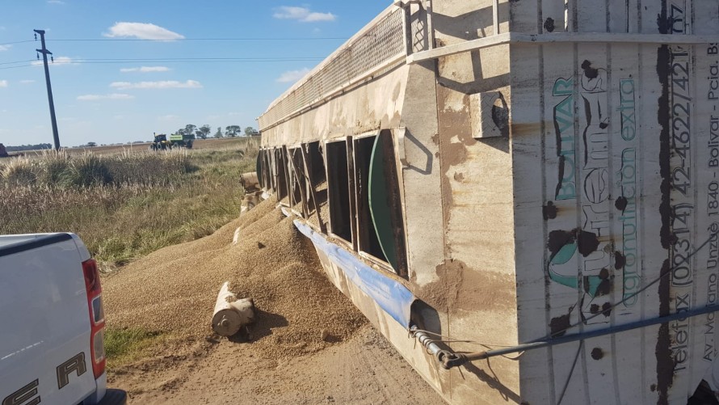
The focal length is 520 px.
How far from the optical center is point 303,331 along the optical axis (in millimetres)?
5953

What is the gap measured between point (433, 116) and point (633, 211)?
1.49 meters

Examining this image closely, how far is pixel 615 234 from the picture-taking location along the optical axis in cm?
343

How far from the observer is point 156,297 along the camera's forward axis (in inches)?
302

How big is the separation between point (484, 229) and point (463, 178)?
1.22 feet

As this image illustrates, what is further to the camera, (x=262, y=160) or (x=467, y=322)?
(x=262, y=160)

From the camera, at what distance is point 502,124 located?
3.24 meters

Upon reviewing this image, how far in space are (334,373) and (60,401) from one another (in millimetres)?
2660

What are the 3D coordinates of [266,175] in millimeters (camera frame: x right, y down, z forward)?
(-2441, -718, 13492)

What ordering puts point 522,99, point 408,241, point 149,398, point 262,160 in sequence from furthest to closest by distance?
point 262,160 → point 149,398 → point 408,241 → point 522,99

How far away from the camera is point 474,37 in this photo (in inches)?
133

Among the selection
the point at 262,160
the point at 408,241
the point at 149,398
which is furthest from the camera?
the point at 262,160

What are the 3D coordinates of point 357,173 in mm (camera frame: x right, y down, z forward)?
(-19, -280, 4969)

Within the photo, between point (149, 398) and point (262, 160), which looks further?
point (262, 160)

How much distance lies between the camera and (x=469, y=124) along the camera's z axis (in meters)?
3.42

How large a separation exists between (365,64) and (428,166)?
1.61 meters

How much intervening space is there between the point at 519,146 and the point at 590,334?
4.44 feet

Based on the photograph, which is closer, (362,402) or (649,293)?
(649,293)

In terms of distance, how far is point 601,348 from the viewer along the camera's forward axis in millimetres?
3512

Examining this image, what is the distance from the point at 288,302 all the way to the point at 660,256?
434 centimetres

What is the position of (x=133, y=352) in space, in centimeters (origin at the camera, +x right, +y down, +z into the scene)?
(-273, 181, 624)

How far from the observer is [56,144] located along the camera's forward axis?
133 feet

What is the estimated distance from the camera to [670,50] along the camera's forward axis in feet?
11.2
